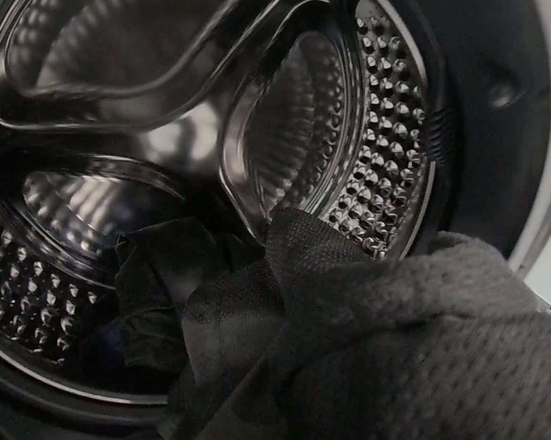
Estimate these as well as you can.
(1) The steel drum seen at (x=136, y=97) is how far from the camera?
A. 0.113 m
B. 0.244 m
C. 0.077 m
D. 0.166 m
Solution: B
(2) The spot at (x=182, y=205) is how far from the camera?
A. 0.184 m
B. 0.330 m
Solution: B
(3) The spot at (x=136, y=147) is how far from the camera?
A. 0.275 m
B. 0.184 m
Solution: A
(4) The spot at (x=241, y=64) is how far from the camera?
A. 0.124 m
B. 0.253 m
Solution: B
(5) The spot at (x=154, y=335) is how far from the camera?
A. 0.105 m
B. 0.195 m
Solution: B
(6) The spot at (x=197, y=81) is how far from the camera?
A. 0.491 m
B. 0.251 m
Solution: B
